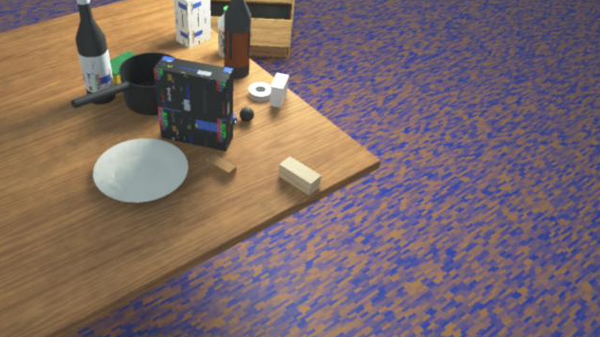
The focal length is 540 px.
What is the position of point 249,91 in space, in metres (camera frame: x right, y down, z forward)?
(-0.143, -0.219, 1.538)

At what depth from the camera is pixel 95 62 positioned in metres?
1.376

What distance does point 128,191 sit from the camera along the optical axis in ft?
4.033

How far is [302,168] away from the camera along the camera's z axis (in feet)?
4.236

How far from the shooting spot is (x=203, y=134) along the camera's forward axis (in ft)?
4.423

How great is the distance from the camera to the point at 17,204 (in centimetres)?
117.6

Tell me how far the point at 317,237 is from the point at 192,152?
94.2 centimetres

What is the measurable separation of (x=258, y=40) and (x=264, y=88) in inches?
53.92

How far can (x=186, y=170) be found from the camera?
1280mm

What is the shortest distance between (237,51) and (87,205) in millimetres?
624

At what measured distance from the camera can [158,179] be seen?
1270 mm

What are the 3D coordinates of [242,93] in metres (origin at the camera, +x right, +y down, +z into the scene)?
(-0.167, -0.217, 1.561)

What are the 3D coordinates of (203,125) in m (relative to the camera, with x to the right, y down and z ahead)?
(-0.238, -0.106, 1.327)

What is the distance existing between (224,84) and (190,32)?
53.1 cm

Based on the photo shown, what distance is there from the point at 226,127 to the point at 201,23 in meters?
0.539

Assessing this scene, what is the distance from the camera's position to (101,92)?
1328mm

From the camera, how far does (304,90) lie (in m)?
2.916

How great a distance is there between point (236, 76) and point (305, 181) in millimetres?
497
